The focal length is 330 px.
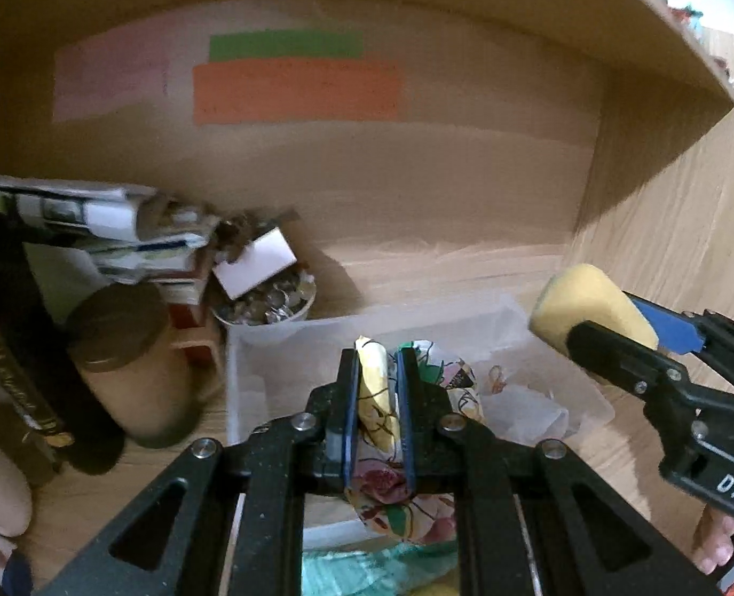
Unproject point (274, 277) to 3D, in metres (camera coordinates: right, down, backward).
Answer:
(-0.087, -0.018, -0.301)

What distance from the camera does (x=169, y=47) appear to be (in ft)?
0.639

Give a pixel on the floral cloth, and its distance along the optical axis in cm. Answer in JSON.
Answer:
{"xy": [381, 402], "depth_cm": 10.6}

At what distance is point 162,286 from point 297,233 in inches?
6.48

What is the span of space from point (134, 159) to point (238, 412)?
266 millimetres

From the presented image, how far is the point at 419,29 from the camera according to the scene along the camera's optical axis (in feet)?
0.792

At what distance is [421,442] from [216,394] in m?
0.254

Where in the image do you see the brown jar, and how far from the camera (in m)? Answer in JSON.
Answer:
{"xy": [130, 364], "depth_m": 0.163}

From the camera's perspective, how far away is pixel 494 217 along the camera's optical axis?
40.0 centimetres

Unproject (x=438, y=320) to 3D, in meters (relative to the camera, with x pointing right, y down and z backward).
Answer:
(0.063, 0.020, -0.287)

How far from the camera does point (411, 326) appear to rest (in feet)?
0.927

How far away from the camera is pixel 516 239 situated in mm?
430

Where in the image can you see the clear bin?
[253,359]

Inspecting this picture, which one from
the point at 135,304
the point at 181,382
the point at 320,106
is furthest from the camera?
the point at 320,106

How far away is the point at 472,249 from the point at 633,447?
12.65 inches

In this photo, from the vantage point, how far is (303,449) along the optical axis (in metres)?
0.076

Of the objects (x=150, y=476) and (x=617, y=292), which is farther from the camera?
(x=150, y=476)

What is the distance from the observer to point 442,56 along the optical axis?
264mm

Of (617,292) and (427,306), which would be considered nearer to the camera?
(617,292)

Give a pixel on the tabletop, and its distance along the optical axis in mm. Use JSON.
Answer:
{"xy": [625, 457], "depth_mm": 215}

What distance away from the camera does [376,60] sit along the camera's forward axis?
25.7 cm
